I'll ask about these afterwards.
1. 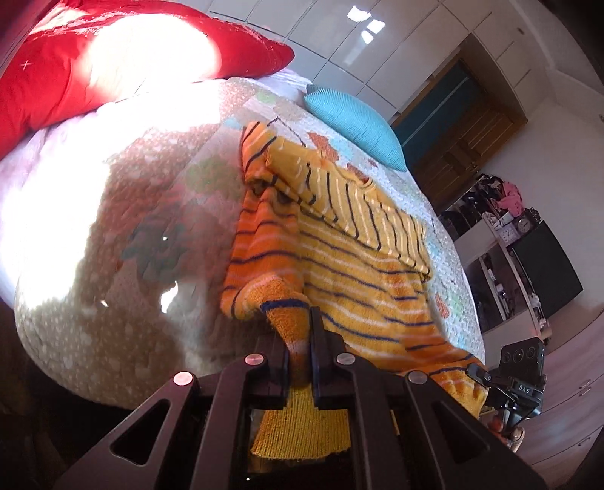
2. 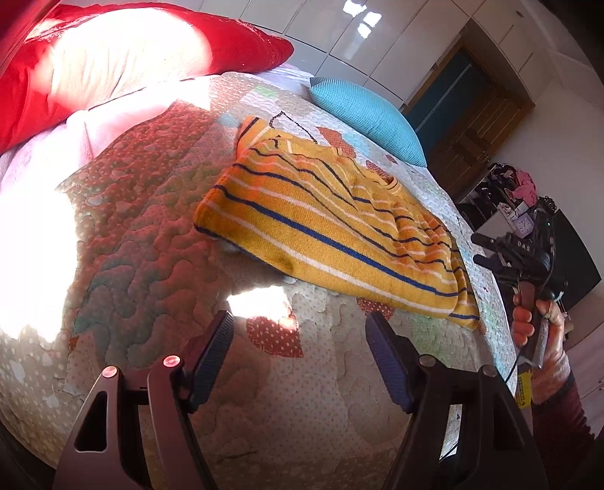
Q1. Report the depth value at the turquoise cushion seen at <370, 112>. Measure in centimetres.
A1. 55.4 cm

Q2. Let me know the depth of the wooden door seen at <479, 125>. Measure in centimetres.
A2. 195.0 cm

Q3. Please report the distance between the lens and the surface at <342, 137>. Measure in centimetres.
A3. 50.2 cm

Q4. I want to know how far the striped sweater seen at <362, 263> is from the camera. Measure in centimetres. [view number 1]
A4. 31.9 cm

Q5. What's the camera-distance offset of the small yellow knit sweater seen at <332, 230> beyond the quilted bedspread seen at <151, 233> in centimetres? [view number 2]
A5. 4.0 cm

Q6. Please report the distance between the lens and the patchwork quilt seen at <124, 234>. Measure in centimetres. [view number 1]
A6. 15.9 cm

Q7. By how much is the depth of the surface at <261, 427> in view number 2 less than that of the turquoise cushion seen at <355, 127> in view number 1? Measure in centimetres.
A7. 54.4 cm

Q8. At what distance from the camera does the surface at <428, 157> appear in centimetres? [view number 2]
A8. 280.4 cm

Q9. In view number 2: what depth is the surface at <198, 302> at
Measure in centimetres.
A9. 13.9 cm

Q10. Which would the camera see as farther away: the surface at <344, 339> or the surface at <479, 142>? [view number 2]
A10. The surface at <479, 142>

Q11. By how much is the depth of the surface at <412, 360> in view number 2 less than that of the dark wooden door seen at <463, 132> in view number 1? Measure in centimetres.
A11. 220.6 cm

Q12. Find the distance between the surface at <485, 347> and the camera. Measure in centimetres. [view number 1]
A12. 122.3 cm

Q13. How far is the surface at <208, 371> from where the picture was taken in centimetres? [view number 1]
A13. 14.9 cm

